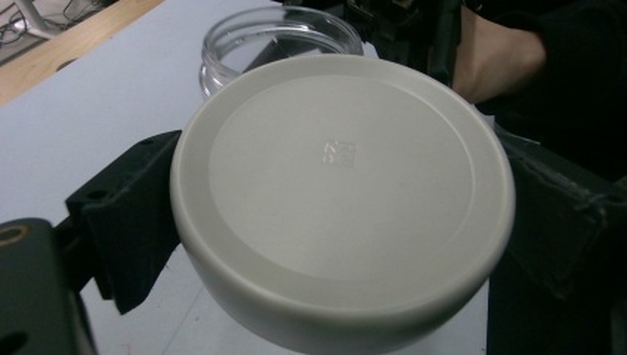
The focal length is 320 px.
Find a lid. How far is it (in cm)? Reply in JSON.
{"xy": [342, 188], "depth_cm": 7.5}
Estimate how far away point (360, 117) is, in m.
0.086
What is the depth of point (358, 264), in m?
0.065
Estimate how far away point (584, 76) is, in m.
0.241
